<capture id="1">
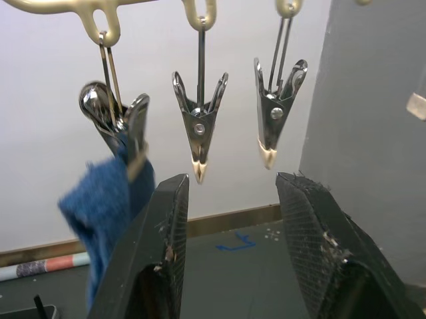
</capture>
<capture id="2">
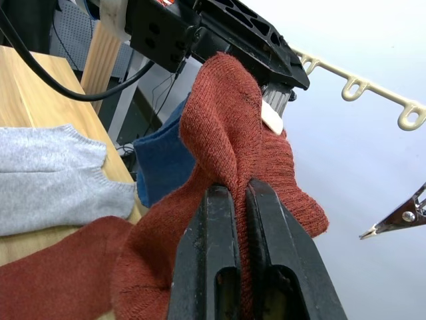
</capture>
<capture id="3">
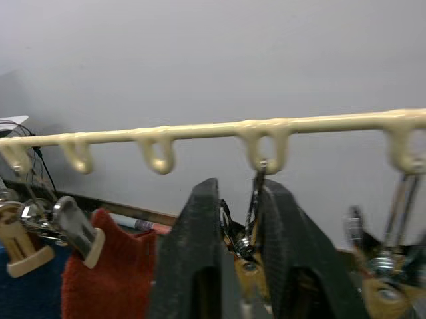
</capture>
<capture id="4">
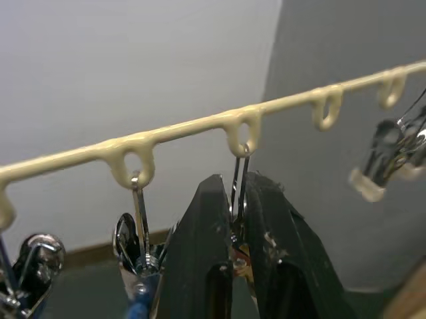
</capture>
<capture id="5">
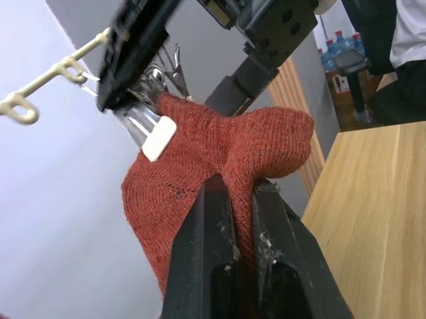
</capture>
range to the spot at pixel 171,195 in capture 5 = 11.6cm.
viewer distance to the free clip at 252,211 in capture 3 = 10.3cm.
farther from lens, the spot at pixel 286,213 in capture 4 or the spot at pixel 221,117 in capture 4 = The spot at pixel 221,117 in capture 4.
